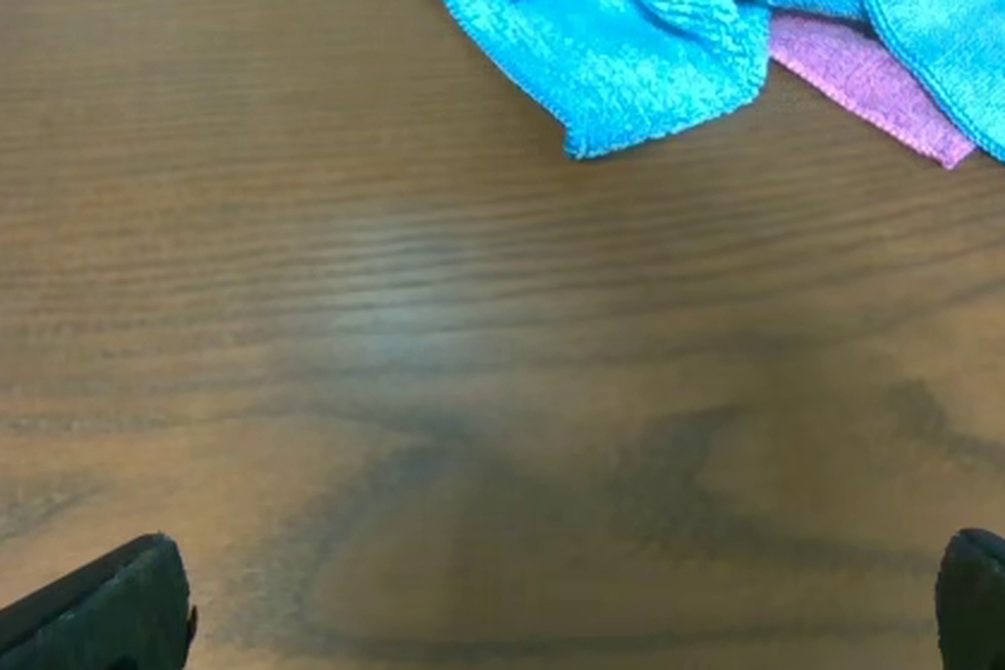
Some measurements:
Measured along its longest side, the cloth seen at column 831, row 53 is about 80 millimeters.
The cloth seen at column 831, row 53 is approximately 23 millimeters in width.
The distance between the lens and the cloth seen at column 831, row 53 is 264 millimeters.
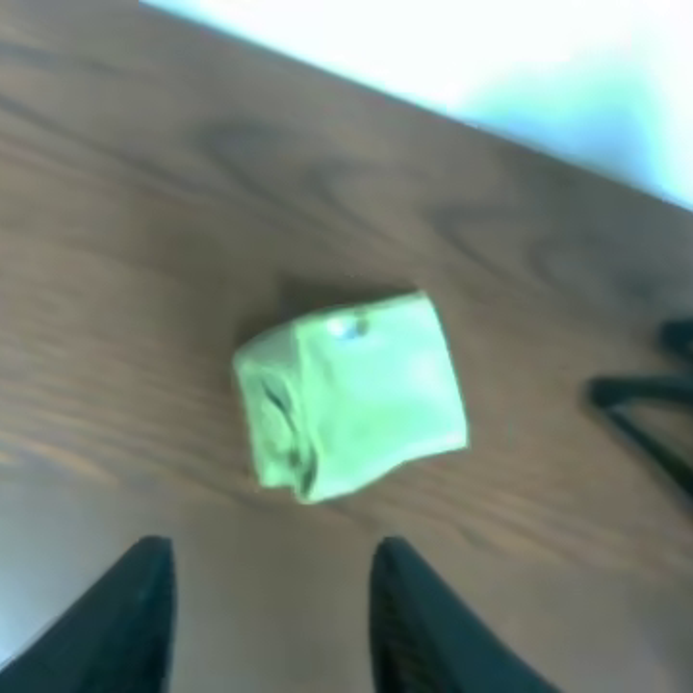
The distance between the lens and the cloth seen at column 345, row 376 is 395 millimeters.
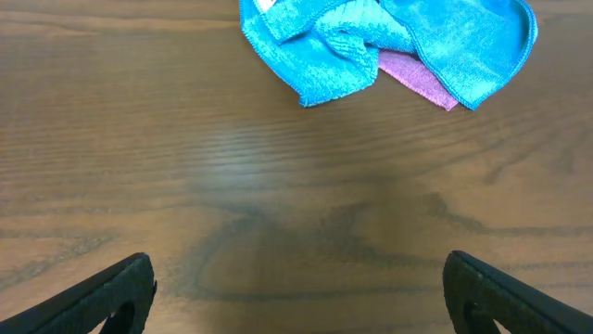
The distance between the lens and the cloth seen at column 402, row 66 is 264 millimeters.
